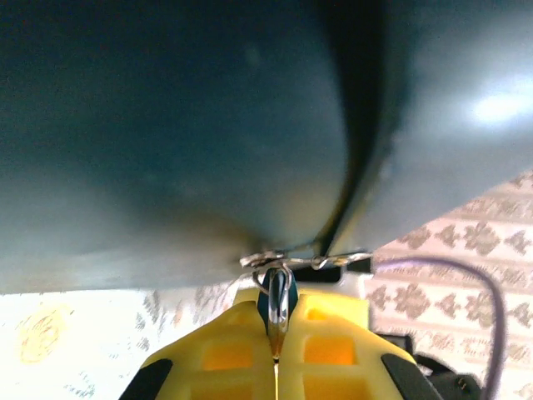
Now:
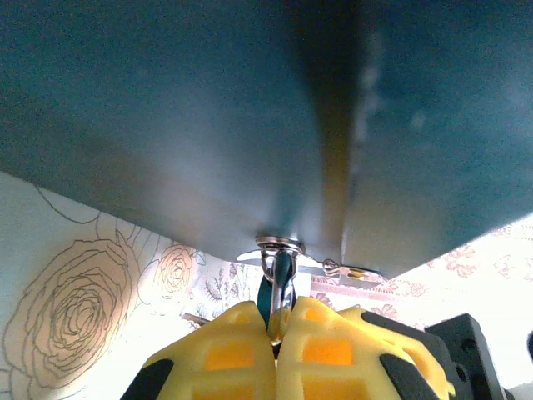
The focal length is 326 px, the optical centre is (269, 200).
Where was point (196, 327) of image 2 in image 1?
[80, 391]
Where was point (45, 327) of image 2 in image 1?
out of view
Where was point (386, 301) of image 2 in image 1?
hidden
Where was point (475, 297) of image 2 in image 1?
[425, 339]
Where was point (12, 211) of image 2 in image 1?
out of view
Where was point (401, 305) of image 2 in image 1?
hidden
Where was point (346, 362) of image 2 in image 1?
on the gripper
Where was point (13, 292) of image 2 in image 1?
out of view
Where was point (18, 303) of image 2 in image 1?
out of view
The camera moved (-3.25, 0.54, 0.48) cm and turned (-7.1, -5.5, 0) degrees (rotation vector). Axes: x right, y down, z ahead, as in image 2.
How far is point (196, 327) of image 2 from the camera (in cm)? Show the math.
Same point in image 1: (80, 391)
Lens distortion: small
Corrected for the turn = (80, 391) rotated by (7.1, 5.5, 0) degrees = (129, 333)
Disparity in x = 129 - 196 = -67 px
Pixels from centre = 129 - 269 = -140 px
Depth = (focal length · move right - pixels from centre · move ahead) / disparity = (326 · (-3.25) - (-140) · 0.48) / (-67) = (-1059.5 - (-67.2)) / (-67) = -992.3 / (-67) = 14.8 cm
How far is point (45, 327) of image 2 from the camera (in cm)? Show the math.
Same point in image 1: out of view, so can't triangulate
Estimated depth ≈ 6.8 cm
